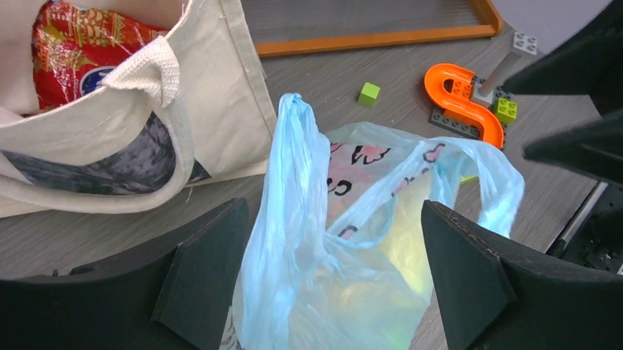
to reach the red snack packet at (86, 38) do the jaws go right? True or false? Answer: False
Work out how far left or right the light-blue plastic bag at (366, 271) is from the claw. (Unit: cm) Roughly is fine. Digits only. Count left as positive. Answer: -2
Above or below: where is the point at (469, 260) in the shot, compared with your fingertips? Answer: Below
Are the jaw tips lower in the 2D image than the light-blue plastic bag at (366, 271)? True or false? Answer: False
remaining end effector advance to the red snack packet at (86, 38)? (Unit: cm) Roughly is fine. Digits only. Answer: 29
